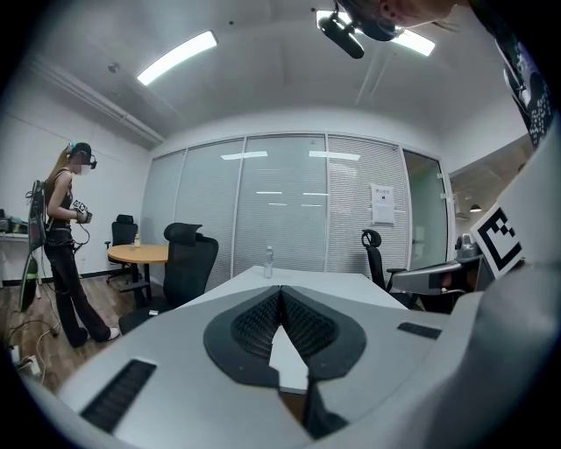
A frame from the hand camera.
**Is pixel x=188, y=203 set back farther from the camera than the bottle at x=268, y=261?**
Yes.

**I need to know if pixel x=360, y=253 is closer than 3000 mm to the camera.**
Yes.

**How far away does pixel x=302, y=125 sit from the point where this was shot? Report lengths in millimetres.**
1560 mm.

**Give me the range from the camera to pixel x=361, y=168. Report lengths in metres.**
1.40 m.

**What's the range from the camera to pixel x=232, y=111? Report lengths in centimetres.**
176 cm.

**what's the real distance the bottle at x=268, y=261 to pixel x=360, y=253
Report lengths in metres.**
1.08 m.

